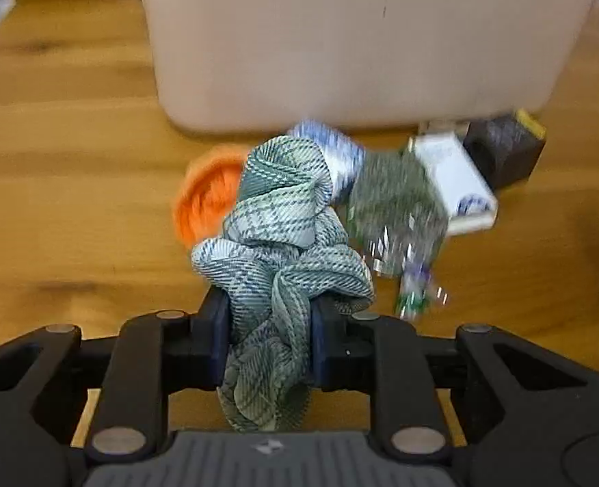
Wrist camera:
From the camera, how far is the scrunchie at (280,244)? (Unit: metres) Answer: 0.142 m
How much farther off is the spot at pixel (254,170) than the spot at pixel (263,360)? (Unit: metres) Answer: 0.024 m
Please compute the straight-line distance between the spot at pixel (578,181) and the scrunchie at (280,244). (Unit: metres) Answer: 0.254 m
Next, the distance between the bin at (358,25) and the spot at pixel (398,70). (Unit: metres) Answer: 0.042 m
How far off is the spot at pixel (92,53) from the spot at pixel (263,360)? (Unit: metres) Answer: 0.319 m
